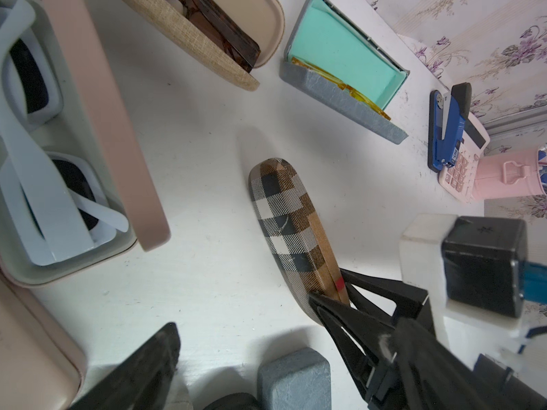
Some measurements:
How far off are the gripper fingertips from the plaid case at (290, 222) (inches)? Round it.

It measures 4 in.

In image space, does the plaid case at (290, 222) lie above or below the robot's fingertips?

The plaid case at (290, 222) appears above the robot's fingertips in the photo.

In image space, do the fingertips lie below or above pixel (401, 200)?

In the photo, the fingertips are below pixel (401, 200).

